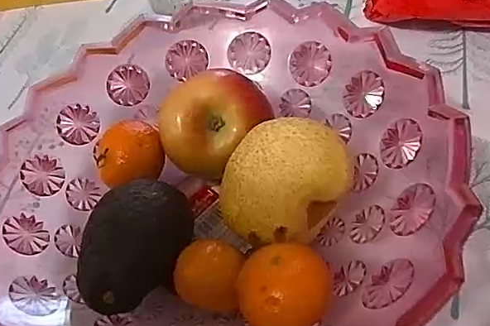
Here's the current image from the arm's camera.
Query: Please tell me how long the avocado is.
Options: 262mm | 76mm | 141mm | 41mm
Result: 76mm
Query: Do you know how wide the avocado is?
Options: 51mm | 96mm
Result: 51mm
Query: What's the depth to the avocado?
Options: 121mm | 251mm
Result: 251mm
